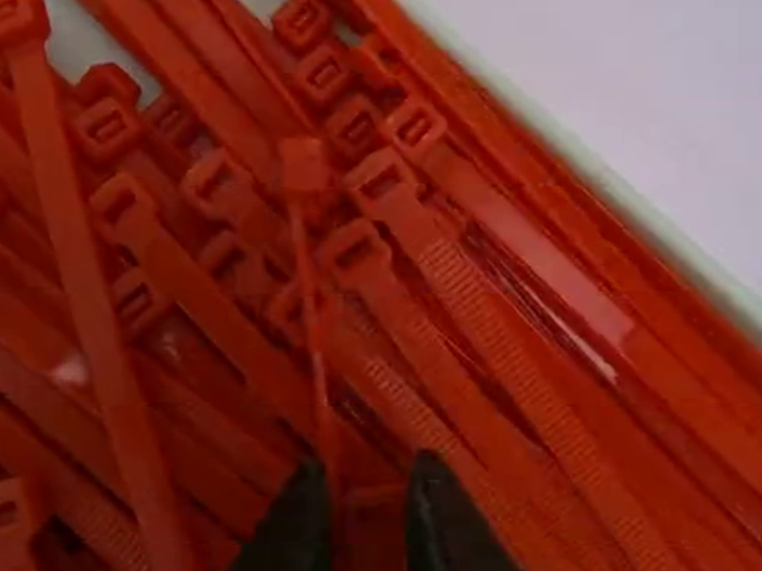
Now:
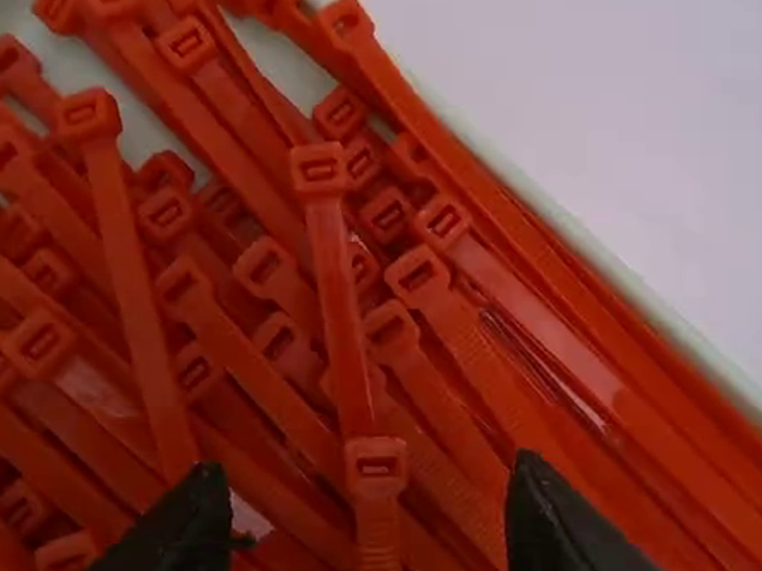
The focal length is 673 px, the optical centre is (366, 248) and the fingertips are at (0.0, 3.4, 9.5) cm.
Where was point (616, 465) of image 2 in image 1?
[616, 406]
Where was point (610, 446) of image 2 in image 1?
[609, 386]
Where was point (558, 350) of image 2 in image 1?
[548, 276]
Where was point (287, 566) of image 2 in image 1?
[234, 509]
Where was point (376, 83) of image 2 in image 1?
out of view
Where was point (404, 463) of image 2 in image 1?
[373, 399]
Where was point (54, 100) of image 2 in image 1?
out of view
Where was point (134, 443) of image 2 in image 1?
[68, 383]
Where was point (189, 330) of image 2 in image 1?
[130, 255]
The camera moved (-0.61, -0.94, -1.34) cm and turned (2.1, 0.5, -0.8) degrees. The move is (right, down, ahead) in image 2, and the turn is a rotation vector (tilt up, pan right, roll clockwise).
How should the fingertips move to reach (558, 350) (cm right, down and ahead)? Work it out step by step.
Match in image 1: (548, 276)
Lens distortion: small
Without the rotation = (548, 276) rotated by (-2.1, -0.5, 0.8) degrees = (542, 303)
Parallax in y = 303 - 350 = -47 px
Pixels from centre = 303 - 248 = 55 px
Depth = (focal length * move down - pixels from centre * move ahead) / parallax = (673 * (-0.94) - 55 * (-1.34)) / (-47) = (-632.62 - (-73.7)) / (-47) = -558.92 / (-47) = 11.9 cm
Right of the camera = (x - centre x) * depth / focal length = (558 - 366) * 11.9 / 673 = 3.4 cm
Down from the camera = (y - centre y) * depth / focal length = (350 - 248) * 11.9 / 673 = 1.8 cm
From the fingertips = (right, down, depth) - fingertips = (3.4, 1.8, 11.9) - (0.0, 3.4, 9.5) = (3.4, -1.6, 2.4) cm
Between the fingers? no
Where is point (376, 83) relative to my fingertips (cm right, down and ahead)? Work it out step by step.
Match in image 1: out of view, so can't triangulate
Depth ~ 11.7 cm
Right of the camera = (x - centre x) * depth / focal length = (376 - 366) * 11.7 / 673 = 0.2 cm
Down from the camera = (y - centre y) * depth / focal length = (83 - 248) * 11.7 / 673 = -2.9 cm
From the fingertips = (right, down, depth) - fingertips = (0.2, -2.9, 11.7) - (0.0, 3.4, 9.5) = (0.2, -6.3, 2.2) cm
Between the fingers? no
